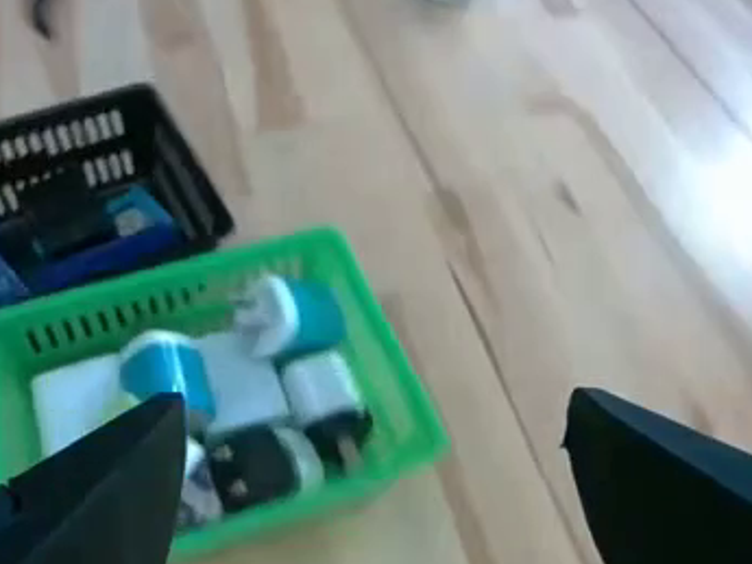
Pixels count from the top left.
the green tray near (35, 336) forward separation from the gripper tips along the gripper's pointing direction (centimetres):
16
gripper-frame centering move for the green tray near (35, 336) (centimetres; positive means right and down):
(-13, 5)
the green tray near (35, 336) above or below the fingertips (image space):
above
